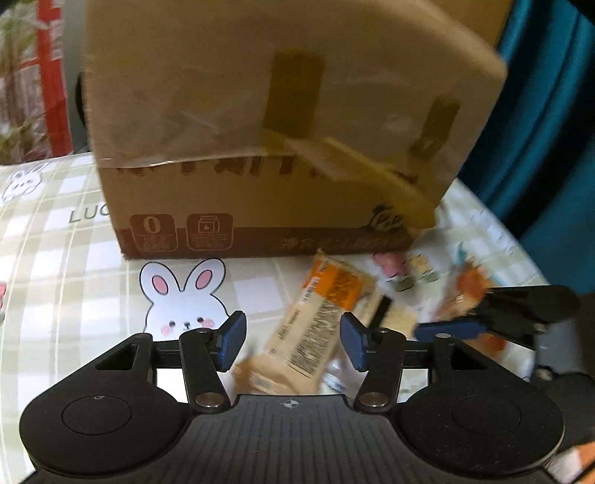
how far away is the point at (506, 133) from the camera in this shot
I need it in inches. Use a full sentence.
Seen from the camera, the point at (506, 133) lies at a depth of 19.7in.
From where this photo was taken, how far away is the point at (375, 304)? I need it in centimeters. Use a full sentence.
In this image, the depth of the point at (375, 304) is roughly 22.3cm.
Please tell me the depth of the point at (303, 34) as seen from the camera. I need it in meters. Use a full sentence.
The estimated depth of the point at (303, 34) from the camera is 0.111m.
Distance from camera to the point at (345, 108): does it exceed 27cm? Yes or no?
No
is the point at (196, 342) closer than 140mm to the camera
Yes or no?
Yes
